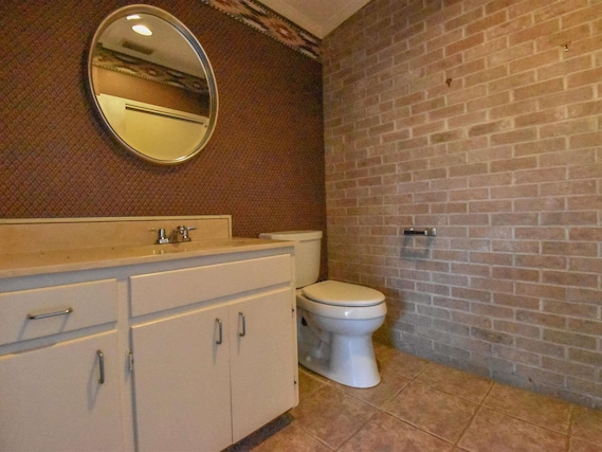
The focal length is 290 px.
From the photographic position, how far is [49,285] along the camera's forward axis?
2.54 feet

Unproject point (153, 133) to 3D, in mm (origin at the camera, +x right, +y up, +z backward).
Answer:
(-728, 459, -1489)

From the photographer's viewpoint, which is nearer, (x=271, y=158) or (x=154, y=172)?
(x=154, y=172)

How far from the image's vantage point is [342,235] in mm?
2248

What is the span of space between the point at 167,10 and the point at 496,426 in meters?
2.51

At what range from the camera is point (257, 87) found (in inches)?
75.3

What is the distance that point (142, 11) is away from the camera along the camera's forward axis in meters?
1.45

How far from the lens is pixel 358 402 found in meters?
1.42

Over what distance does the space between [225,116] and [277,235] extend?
768mm

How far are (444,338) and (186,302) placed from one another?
151 cm

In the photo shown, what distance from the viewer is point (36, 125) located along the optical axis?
121 centimetres

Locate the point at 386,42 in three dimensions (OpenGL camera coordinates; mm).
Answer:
(569, 1206, -1901)

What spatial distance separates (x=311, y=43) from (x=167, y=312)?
2183mm

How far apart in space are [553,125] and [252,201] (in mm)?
1627

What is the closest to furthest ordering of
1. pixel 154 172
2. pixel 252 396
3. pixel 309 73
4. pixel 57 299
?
pixel 57 299, pixel 252 396, pixel 154 172, pixel 309 73

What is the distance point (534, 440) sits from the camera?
112 cm

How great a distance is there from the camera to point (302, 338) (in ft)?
6.11

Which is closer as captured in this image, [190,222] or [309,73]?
[190,222]

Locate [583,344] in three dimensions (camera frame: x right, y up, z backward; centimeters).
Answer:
(131, -55, -129)

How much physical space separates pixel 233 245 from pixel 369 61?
1620 mm

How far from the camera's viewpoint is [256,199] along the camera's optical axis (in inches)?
74.8

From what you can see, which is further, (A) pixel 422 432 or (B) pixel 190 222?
(B) pixel 190 222

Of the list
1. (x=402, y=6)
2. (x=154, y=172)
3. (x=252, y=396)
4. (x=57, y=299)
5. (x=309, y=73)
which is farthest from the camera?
(x=309, y=73)
